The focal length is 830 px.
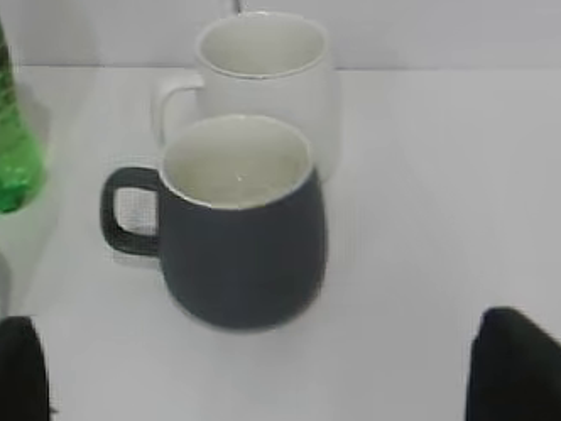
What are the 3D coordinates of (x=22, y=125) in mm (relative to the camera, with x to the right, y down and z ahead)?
(-153, -50, 492)

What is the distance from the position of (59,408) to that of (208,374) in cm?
7.0

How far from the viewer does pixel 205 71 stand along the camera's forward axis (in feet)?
1.530

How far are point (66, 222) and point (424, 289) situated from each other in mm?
210

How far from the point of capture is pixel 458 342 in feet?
1.342

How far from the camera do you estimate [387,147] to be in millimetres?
533

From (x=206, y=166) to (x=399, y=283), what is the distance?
0.391 ft

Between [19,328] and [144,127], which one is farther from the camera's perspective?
[144,127]

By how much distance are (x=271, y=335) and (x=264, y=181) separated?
78 mm

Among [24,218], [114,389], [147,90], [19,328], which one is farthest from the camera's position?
[147,90]

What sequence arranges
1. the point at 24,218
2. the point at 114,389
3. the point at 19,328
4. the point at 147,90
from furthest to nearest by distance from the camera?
1. the point at 147,90
2. the point at 24,218
3. the point at 114,389
4. the point at 19,328

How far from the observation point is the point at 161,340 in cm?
41.4

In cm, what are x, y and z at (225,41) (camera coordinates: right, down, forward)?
(-3.3, -10.3, 50.2)

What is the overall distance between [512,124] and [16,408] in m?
0.489

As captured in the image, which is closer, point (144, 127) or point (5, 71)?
point (5, 71)

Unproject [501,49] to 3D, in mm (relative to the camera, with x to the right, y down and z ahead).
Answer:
(160, -116, 604)

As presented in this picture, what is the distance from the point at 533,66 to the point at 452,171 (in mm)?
150

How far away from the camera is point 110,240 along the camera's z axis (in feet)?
1.434

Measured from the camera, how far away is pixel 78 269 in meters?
0.455

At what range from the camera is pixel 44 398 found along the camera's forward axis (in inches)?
4.62

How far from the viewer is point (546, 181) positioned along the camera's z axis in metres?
0.501

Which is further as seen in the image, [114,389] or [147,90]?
[147,90]

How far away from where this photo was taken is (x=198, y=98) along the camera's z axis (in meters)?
0.488
